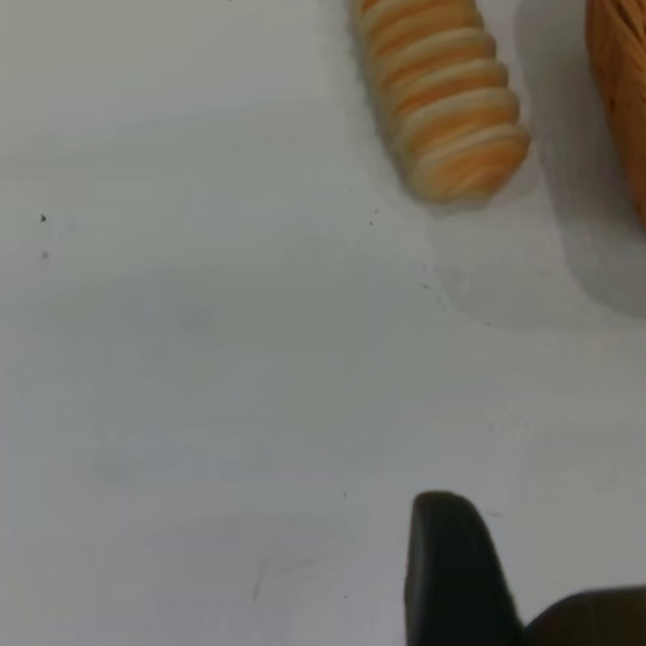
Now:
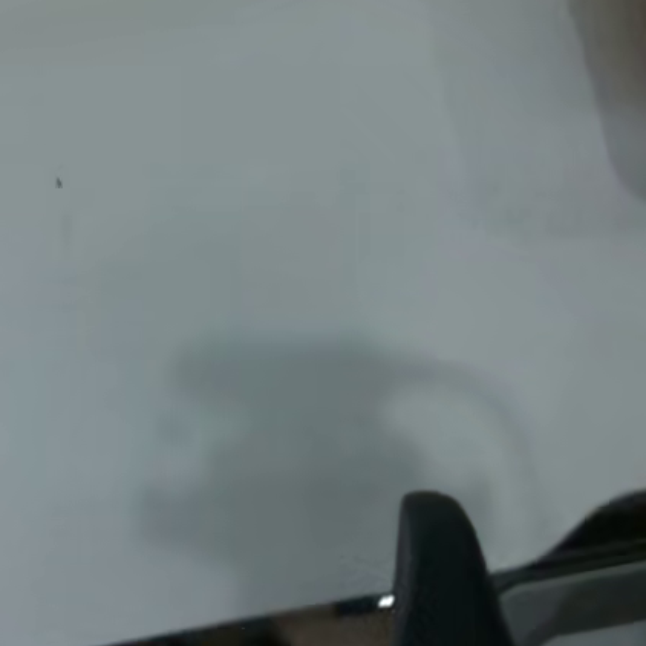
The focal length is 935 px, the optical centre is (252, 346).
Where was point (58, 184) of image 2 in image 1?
[44, 219]
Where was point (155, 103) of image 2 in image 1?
[150, 162]
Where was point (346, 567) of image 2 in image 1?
[275, 637]
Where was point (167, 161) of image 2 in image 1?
[153, 212]
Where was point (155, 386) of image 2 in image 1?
[100, 418]
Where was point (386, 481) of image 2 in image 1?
[329, 546]
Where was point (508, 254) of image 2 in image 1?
[469, 335]
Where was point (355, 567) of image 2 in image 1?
[285, 639]
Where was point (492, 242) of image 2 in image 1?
[454, 322]
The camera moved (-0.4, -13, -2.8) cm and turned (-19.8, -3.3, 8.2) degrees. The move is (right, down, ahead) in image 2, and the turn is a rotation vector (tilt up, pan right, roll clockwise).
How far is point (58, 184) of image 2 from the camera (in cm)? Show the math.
In image 1: (44, 219)
Lens distortion: small
Without the rotation = (44, 219) rotated by (19.8, 3.3, -8.2) degrees = (38, -104)
Parallax in y = -104 - 184 = -288 px
Pixels from centre = -104 - 346 = -450 px
Depth = (focal length * move down - pixels from centre * move ahead) / parallax = (935 * (-13) - (-450) * (-2.8)) / (-288) = (-12155 - 1260) / (-288) = -13415 / (-288) = 46.6 cm
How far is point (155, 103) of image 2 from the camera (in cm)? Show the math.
In image 1: (150, 162)
Lens distortion: small
Without the rotation = (150, 162) rotated by (19.8, 3.3, -8.2) degrees = (140, -195)
Parallax in y = -195 - 103 = -298 px
Pixels from centre = -195 - 346 = -541 px
Depth = (focal length * move down - pixels from centre * move ahead) / parallax = (935 * (-13) - (-541) * (-2.8)) / (-298) = (-12155 - 1514.8) / (-298) = -13669.8 / (-298) = 45.9 cm
